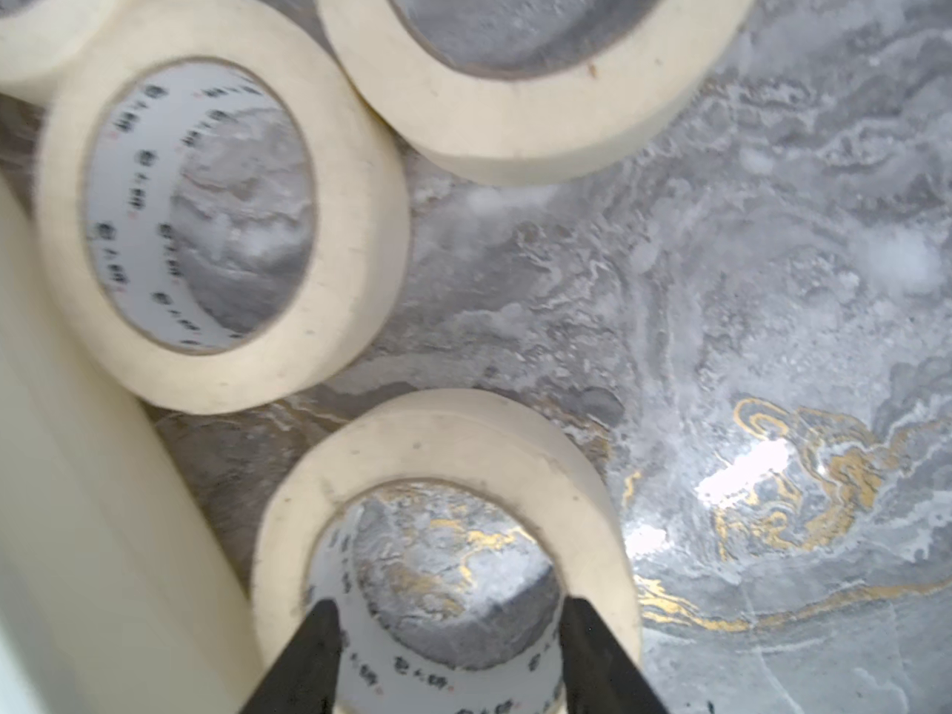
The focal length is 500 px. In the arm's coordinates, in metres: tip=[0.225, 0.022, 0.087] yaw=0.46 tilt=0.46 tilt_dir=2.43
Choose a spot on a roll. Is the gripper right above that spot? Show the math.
Roll: at (443, 442)
Spot straight below the gripper: (502, 494)
Offset right in the picture ≈ -0.013 m
Offset up in the picture ≈ 0.024 m
Picture right, in the arm's axes = (cos(yaw), sin(yaw)) = (cos(0.46), sin(0.46)) = (0.896, 0.444)
Picture up, in the arm's axes = (-sin(yaw), cos(yaw)) = (-0.444, 0.896)
Move = offset right × picture right + offset up × picture up = -0.013 × (0.896, 0.444) + 0.024 × (-0.444, 0.896) = (-0.022, 0.016) m
Target = tip + move = (0.225, 0.022) + (-0.022, 0.016) = (0.203, 0.038) m
Length of the move = √((-0.022)² + 0.016²) = 0.027 m
Lined up (within 0.02 m)? 0.027 ≥ 0.02, so no
